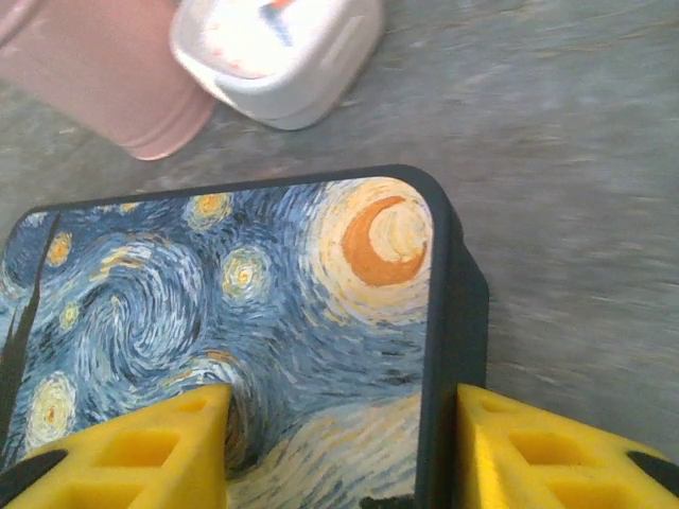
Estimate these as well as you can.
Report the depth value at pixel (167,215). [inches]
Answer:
4.5 inches.
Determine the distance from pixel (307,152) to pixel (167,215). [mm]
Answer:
~107 millimetres
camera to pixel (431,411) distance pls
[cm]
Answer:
About 7.2 centimetres from the camera.
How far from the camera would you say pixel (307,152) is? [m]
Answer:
That's 0.208 metres.
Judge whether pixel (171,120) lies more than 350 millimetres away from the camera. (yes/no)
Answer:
No
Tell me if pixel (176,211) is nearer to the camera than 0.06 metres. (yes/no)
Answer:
No
